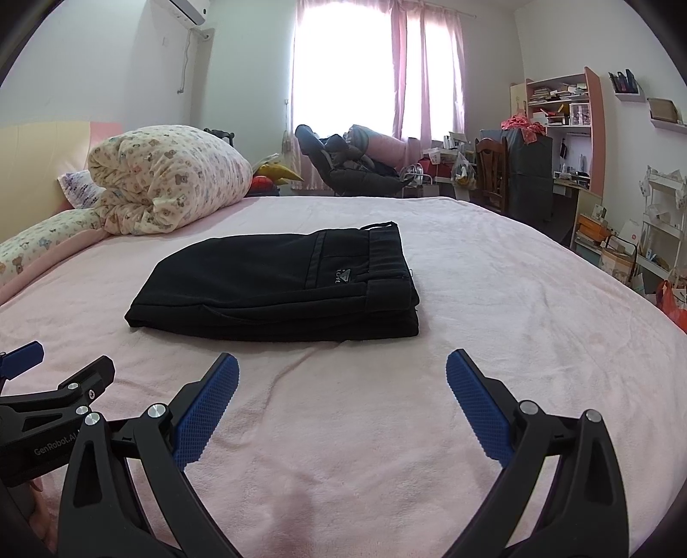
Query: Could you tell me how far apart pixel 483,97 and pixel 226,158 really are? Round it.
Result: ~9 ft.
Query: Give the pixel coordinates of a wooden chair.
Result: 492,172
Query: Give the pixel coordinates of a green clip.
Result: Not in the image.
